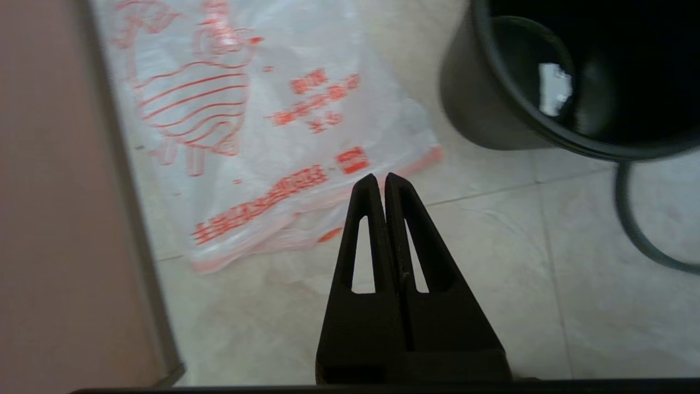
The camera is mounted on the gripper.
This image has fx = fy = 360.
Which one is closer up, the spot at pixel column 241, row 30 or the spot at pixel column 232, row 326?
The spot at pixel column 241, row 30 sits closer.
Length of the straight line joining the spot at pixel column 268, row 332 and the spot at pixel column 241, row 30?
It comes to 44.4 centimetres.
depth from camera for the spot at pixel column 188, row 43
About 44.8 centimetres.
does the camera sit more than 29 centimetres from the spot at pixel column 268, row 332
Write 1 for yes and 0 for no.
1
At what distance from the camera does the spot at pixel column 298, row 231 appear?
54.0 centimetres from the camera.
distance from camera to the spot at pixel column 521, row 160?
Approximately 52.5 centimetres.
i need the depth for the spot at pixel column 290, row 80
That's 48.7 centimetres.
